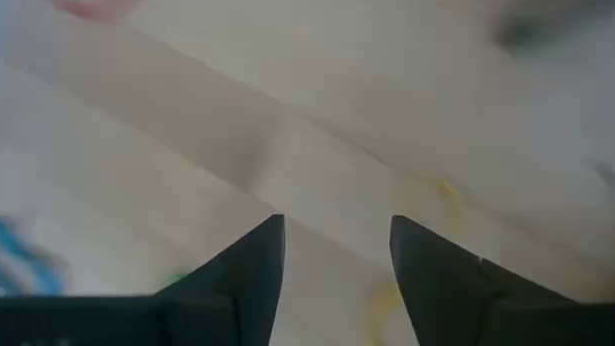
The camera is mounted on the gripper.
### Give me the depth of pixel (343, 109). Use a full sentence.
Seen from the camera, pixel (343, 109) lies at a depth of 146 mm.

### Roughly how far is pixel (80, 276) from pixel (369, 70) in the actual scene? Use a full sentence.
The distance of pixel (80, 276) from pixel (369, 70) is about 198 mm.

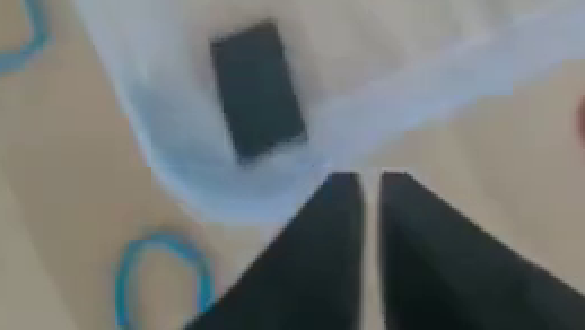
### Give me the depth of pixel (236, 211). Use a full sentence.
Seen from the camera, pixel (236, 211) lies at a depth of 242 mm.

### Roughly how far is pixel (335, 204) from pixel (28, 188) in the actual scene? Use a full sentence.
The distance of pixel (335, 204) from pixel (28, 188) is about 170 mm.

